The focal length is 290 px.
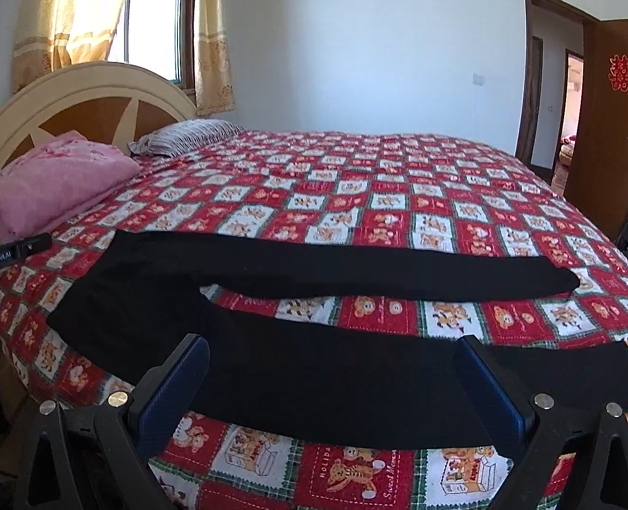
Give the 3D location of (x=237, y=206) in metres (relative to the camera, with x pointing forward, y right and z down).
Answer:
(0.648, -0.174, -0.109)

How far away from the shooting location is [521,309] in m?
0.333

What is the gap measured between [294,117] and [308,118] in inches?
4.64

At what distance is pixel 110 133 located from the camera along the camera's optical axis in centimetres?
109.1

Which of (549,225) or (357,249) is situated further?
(549,225)

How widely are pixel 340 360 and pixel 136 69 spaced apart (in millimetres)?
1645

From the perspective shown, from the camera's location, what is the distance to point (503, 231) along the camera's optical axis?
529 millimetres

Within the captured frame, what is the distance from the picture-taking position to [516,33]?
1435 mm

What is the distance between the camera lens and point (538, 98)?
8.832ft

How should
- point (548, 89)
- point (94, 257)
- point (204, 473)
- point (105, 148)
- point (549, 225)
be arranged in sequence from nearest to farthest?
point (204, 473)
point (94, 257)
point (549, 225)
point (105, 148)
point (548, 89)

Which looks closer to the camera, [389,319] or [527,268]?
[389,319]

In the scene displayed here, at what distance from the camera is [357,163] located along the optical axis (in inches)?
36.69

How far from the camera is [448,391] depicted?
239mm

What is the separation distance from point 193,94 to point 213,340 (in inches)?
76.29

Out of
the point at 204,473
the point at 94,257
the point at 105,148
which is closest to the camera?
the point at 204,473

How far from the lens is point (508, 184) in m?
0.771

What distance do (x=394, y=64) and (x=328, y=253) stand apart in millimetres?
2169

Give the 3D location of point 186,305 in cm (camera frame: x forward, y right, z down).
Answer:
(35.3, -16.6, 6.6)

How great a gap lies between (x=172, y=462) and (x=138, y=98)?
1621 millimetres

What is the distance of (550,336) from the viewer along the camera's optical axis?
0.275 meters

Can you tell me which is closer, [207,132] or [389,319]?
[389,319]

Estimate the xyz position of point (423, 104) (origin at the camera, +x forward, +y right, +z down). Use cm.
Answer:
(203.1, 87.7, -121.8)

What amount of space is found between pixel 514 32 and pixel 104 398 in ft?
9.758
